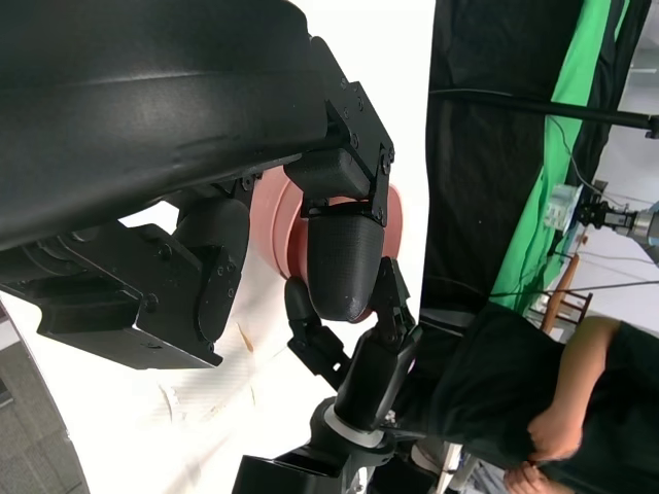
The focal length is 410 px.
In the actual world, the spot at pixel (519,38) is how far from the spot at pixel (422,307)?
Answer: 65.3 centimeters.
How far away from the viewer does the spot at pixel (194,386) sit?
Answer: 37.6 centimeters.
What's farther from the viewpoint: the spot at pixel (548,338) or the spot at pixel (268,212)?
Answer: The spot at pixel (548,338).
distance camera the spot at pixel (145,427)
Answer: 34.4 centimeters.
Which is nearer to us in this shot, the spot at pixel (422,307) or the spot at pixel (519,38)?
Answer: The spot at pixel (519,38).
